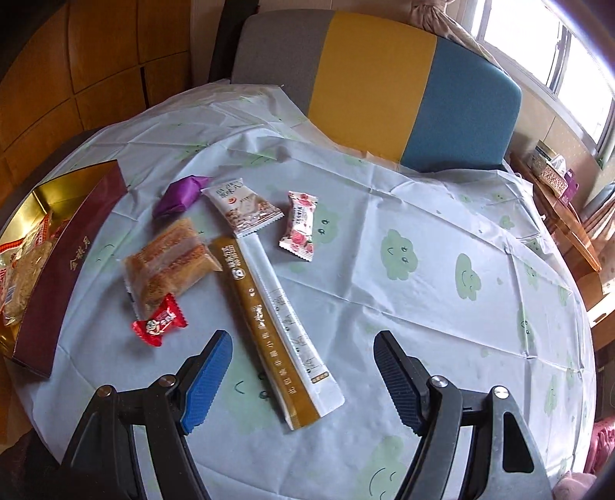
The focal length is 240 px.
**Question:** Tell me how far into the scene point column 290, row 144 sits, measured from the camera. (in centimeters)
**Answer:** 33.1 cm

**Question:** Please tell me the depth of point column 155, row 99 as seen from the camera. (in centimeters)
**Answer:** 82.7 cm

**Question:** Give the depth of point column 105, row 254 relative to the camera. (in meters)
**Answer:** 0.192 m

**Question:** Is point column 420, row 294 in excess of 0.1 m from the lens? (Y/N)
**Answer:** Y

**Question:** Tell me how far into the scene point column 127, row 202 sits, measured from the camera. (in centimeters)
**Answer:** 23.6 cm

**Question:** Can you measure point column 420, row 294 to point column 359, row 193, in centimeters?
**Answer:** 14.8 cm

